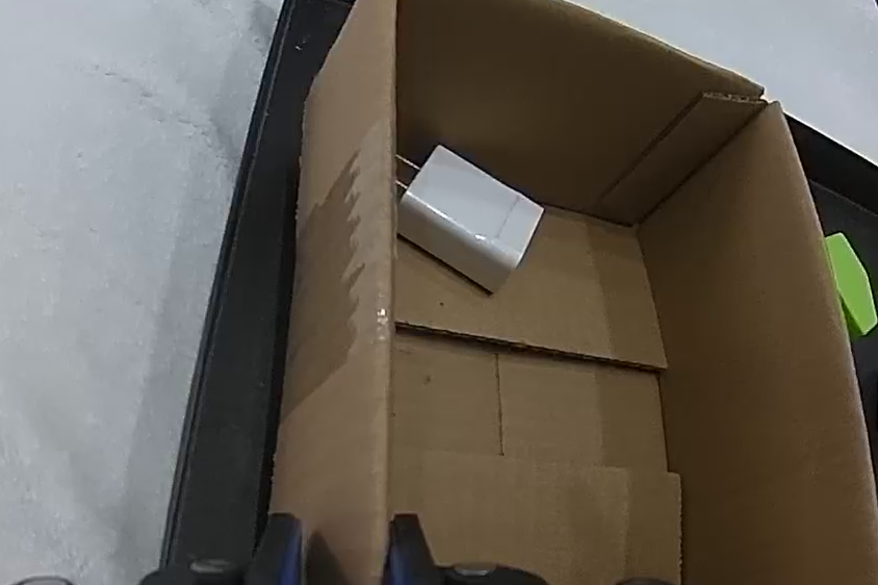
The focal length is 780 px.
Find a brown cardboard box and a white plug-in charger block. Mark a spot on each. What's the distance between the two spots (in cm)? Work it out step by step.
Brown cardboard box: at (650, 402), depth ≈ 28.2 cm
White plug-in charger block: at (476, 224), depth ≈ 26.3 cm
Offset across the image ≈ 9.6 cm
Depth offset = 28.2 - 26.3 = 1.9 cm
Distance = √(offset across the image² + depth offset²) = √(9.6² + 1.9²) = 9.8 cm
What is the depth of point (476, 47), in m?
0.239
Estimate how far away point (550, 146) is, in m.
0.276
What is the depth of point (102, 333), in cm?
24.3
